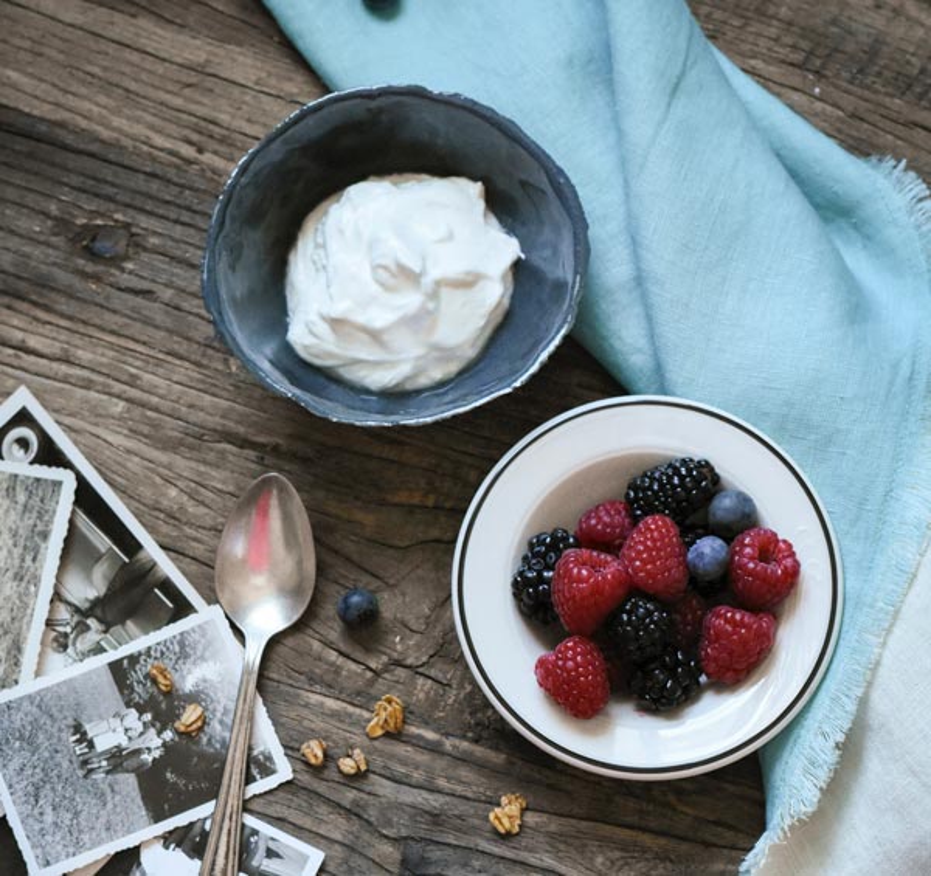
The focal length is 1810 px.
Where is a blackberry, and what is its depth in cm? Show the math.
Location: (540, 574)
Edge pixels: (526, 616), (554, 529)
Apparent size = √((554 − 526)² + (616 − 529)²) = 91 px
Physical size ≈ 3.1 cm
Depth = focal length × physical size ÷ apparent size = 1810 × 3.1 ÷ 91 = 61.7 cm
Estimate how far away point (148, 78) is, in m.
0.672
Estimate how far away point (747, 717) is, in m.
0.606
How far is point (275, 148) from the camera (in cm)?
62.4
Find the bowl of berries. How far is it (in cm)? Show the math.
Location: (646, 588)
Edge pixels: (456, 544), (835, 631)
Apparent size = √((835 − 456)² + (631 − 544)²) = 389 px
Physical size ≈ 13.1 cm
Depth = focal length × physical size ÷ apparent size = 1810 × 13.1 ÷ 389 = 61.0 cm
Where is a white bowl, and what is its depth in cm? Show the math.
Location: (599, 476)
Edge pixels: (519, 442), (770, 737)
Apparent size = √((770 − 519)² + (737 − 442)²) = 387 px
Physical size ≈ 13.1 cm
Depth = focal length × physical size ÷ apparent size = 1810 × 13.1 ÷ 387 = 61.3 cm
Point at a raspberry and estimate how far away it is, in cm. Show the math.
Location: (657, 558)
Edge pixels: (646, 518), (667, 600)
Apparent size = √((667 − 646)² + (600 − 518)²) = 85 px
Physical size ≈ 2.8 cm
Depth = focal length × physical size ÷ apparent size = 1810 × 2.8 ÷ 85 = 59.6 cm
